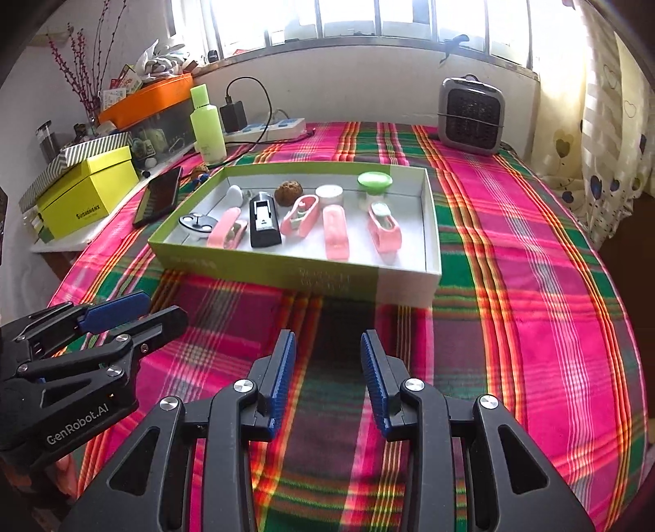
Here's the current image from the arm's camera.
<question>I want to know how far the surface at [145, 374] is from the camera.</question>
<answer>about 142 mm</answer>
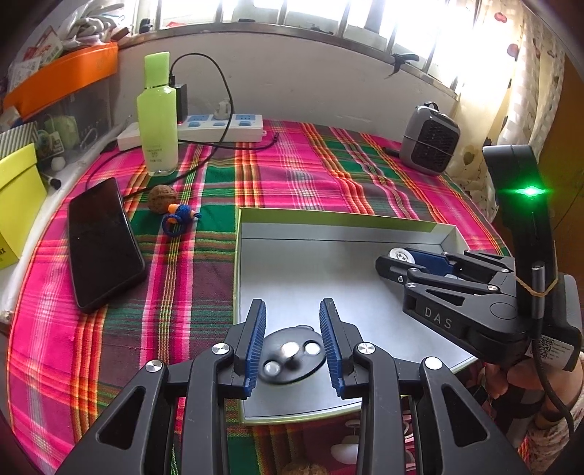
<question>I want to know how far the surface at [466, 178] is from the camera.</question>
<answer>about 565 mm</answer>
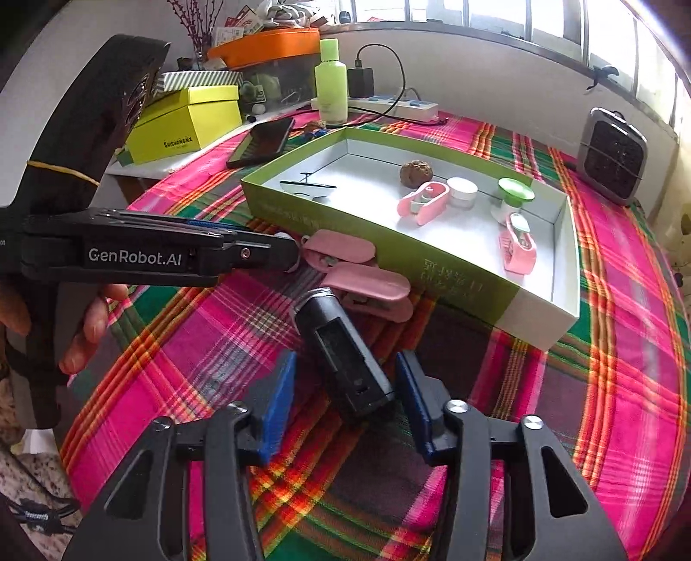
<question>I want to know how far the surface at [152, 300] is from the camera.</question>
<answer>about 168 mm</answer>
